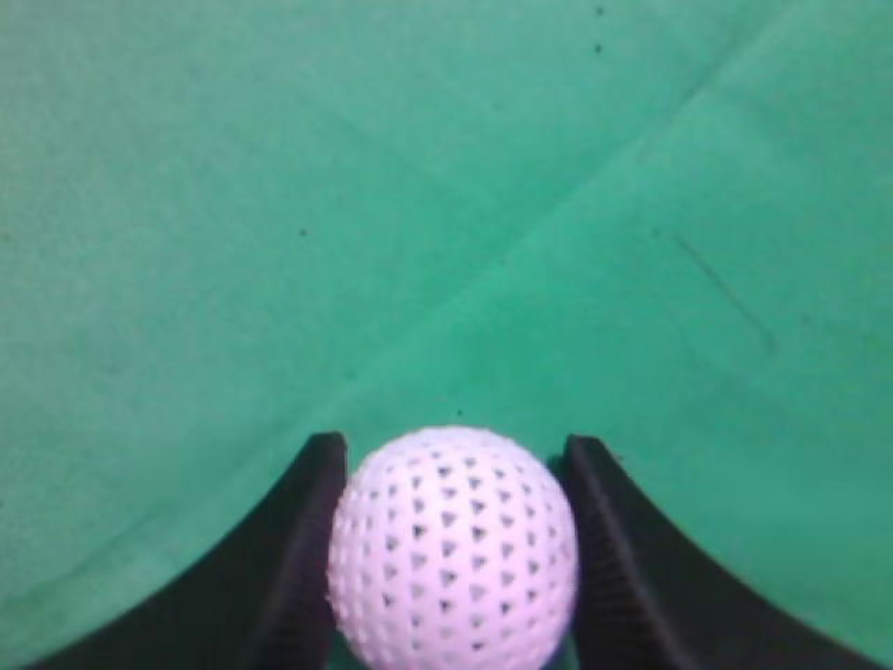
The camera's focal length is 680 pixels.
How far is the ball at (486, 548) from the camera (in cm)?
9.6
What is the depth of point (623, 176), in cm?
11.6
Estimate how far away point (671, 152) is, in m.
0.115
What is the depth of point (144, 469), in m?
0.122
